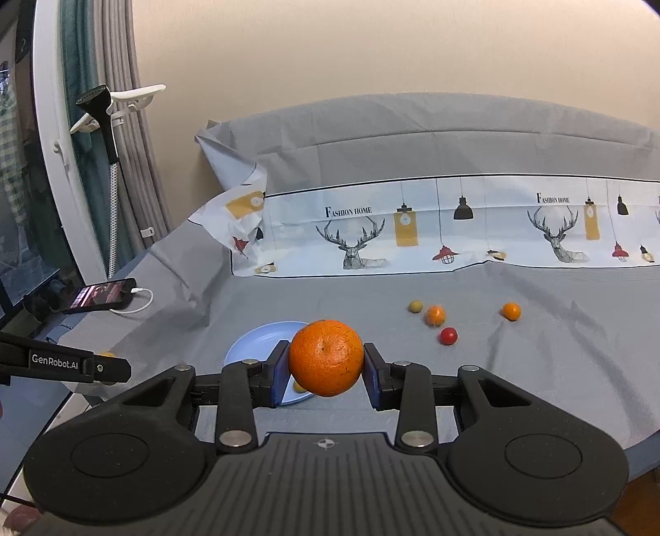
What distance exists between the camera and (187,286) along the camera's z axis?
57.4 centimetres

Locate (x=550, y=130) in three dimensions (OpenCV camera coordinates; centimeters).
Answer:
(64.8, -42.7, 64.5)

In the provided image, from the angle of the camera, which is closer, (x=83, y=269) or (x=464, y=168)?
(x=464, y=168)

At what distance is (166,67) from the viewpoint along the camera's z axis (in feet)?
2.791

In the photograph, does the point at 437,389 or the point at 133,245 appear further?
the point at 133,245

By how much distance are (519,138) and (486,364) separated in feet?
2.094

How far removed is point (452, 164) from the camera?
2.420ft

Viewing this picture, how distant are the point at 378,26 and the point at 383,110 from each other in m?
0.314

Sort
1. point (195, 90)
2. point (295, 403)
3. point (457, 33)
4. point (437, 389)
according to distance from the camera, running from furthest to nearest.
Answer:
point (195, 90) > point (457, 33) > point (295, 403) > point (437, 389)

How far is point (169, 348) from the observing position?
0.503 meters

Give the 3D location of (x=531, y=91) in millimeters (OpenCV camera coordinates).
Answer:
(623, -566, 661)

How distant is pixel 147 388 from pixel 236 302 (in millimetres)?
650

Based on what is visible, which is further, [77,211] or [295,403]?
[77,211]

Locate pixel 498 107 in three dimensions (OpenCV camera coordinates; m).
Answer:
(0.471, -0.470, 0.664)

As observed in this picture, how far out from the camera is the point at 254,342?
55.4cm

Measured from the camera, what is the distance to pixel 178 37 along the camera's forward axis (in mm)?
787

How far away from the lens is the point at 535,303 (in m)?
0.550

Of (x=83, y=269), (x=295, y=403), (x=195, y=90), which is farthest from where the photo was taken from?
(x=83, y=269)

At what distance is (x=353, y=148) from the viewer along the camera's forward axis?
77.9cm

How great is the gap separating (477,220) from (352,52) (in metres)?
0.623

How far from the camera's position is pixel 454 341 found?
502 millimetres

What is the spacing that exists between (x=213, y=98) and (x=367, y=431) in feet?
3.566

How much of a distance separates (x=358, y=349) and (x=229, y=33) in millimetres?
1138
